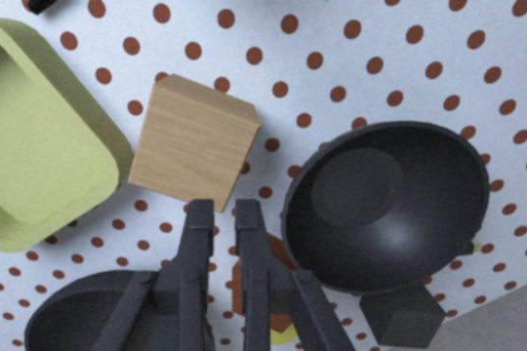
**Are the gripper and the cube at (193,141) aligned to within 10 millimetres?**
no

**quick check: the cube at (403,317) left or right of the tool tip**
right

**what sideways move puts the gripper in line with the bowl at (385,206)? (in mm) No need to be exact.**
right: 123

**Estimate how much forward motion is left before the fingertips draw even with the cube at (403,317). (in mm) No need to be exact. Digits only.**
13

**i need the depth for the bowl at (385,206)
(in mm) No need to be exact. Digits only.**
225

**Is pixel (437,67) inside 200 millimetres of the manipulator's finger tips?**
yes

